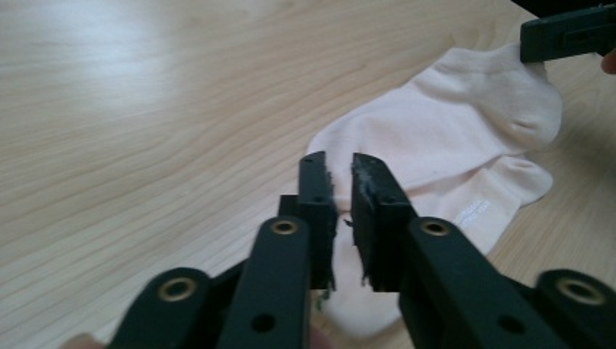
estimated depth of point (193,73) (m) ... 0.194
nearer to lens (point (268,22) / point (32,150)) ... point (32,150)
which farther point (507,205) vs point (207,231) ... point (507,205)
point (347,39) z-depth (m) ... 0.263
